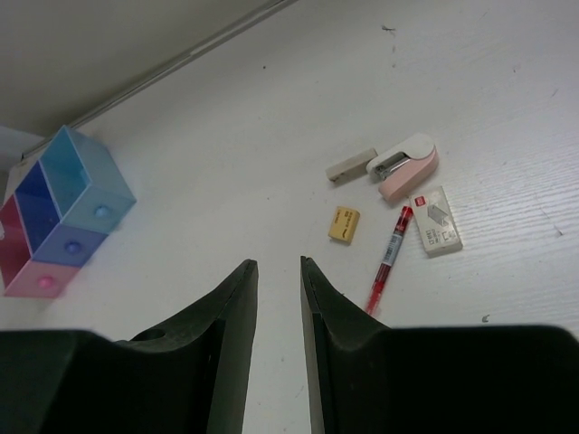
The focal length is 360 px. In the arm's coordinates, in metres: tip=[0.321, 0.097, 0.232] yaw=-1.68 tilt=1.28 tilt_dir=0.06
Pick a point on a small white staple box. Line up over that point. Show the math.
Small white staple box: pixel (437, 228)
Where the gripper would land: (400, 313)
Offset right in the image ~ 0.044 m
Offset up in the image ~ 0.067 m
Image right, in the arm's axes = (cos(yaw), sin(yaw)) = (cos(-1.68), sin(-1.68)) = (-0.109, -0.994)
Image up, in the arm's axes = (-sin(yaw), cos(yaw)) = (0.994, -0.109)
Move = offset right * image right + offset up * image up = 0.044 * (-0.109, -0.994) + 0.067 * (0.994, -0.109) = (0.062, -0.051) m
Goal = tip + move = (0.321, 0.097) + (0.062, -0.051) = (0.383, 0.046) m
Distance to move = sqrt(0.062**2 + (-0.051)**2) = 0.080 m
Lined up already (within 0.02 m)? 0.080 >= 0.02, so no
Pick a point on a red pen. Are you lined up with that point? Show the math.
Red pen: pixel (404, 217)
Where the gripper would land: (400, 313)
Offset right in the image ~ 0.017 m
Offset up in the image ~ 0.085 m
Image right, in the arm's axes = (cos(yaw), sin(yaw)) = (cos(-1.68), sin(-1.68)) = (-0.109, -0.994)
Image up, in the arm's axes = (-sin(yaw), cos(yaw)) = (0.994, -0.109)
Move = offset right * image right + offset up * image up = 0.017 * (-0.109, -0.994) + 0.085 * (0.994, -0.109) = (0.083, -0.026) m
Goal = tip + move = (0.321, 0.097) + (0.083, -0.026) = (0.404, 0.071) m
Distance to move = sqrt(0.083**2 + (-0.026)**2) = 0.087 m
Lined up (within 0.02 m)? 0.087 >= 0.02, so no
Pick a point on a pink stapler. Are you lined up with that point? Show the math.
Pink stapler: pixel (404, 165)
Where the gripper would land: (400, 313)
Offset right in the image ~ 0.026 m
Offset up in the image ~ 0.129 m
Image right, in the arm's axes = (cos(yaw), sin(yaw)) = (cos(-1.68), sin(-1.68)) = (-0.109, -0.994)
Image up, in the arm's axes = (-sin(yaw), cos(yaw)) = (0.994, -0.109)
Move = offset right * image right + offset up * image up = 0.026 * (-0.109, -0.994) + 0.129 * (0.994, -0.109) = (0.125, -0.040) m
Goal = tip + move = (0.321, 0.097) + (0.125, -0.040) = (0.446, 0.057) m
Distance to move = sqrt(0.125**2 + (-0.040)**2) = 0.131 m
Lined up (within 0.02 m)? 0.131 >= 0.02, so no
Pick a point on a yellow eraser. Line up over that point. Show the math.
Yellow eraser: pixel (346, 217)
Where the gripper would land: (400, 313)
Offset right in the image ~ -0.037 m
Offset up in the image ~ 0.093 m
Image right, in the arm's axes = (cos(yaw), sin(yaw)) = (cos(-1.68), sin(-1.68)) = (-0.109, -0.994)
Image up, in the arm's axes = (-sin(yaw), cos(yaw)) = (0.994, -0.109)
Move = offset right * image right + offset up * image up = -0.037 * (-0.109, -0.994) + 0.093 * (0.994, -0.109) = (0.096, 0.027) m
Goal = tip + move = (0.321, 0.097) + (0.096, 0.027) = (0.417, 0.124) m
Distance to move = sqrt(0.096**2 + 0.027**2) = 0.100 m
Lined up already (within 0.02 m)? 0.100 >= 0.02, so no
